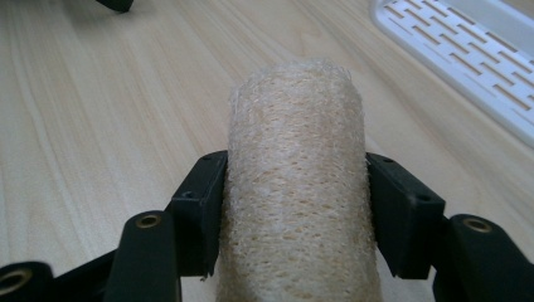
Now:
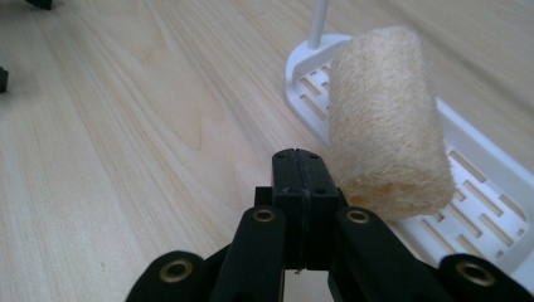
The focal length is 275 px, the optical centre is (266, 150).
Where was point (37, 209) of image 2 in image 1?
[172, 94]
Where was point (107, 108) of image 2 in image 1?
[217, 25]
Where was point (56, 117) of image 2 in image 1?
[173, 30]
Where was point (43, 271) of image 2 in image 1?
[187, 136]
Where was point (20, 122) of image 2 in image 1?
[144, 33]
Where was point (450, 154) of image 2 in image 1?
[530, 63]
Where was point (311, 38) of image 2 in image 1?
out of view
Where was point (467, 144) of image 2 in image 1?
out of view
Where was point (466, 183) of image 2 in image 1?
out of view
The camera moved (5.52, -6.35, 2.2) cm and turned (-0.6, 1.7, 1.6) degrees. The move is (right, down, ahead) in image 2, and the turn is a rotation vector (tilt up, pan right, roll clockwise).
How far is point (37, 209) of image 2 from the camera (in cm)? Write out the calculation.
Same point in image 1: (172, 94)
Lens distortion: small
Corrected for the turn = (172, 94) rotated by (0.6, -1.7, -1.6) degrees = (161, 93)
Parallax in x = 161 - 37 = 124 px
Pixels from centre = 161 - 266 = -105 px
Depth = (focal length * move right - pixels from centre * move ahead) / parallax = (275 * 5.52 - (-105) * 2.2) / 124 = (1518 - (-231)) / 124 = 1749 / 124 = 14.1 cm
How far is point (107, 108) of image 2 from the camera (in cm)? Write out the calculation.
Same point in image 1: (217, 25)
Lens distortion: small
Corrected for the turn = (217, 25) rotated by (0.6, -1.7, -1.6) degrees = (205, 22)
Parallax in x = 205 - 107 = 98 px
Pixels from centre = 205 - 266 = -61 px
Depth = (focal length * move right - pixels from centre * move ahead) / parallax = (275 * 5.52 - (-61) * 2.2) / 98 = (1518 - (-134.2)) / 98 = 1652.2 / 98 = 16.9 cm
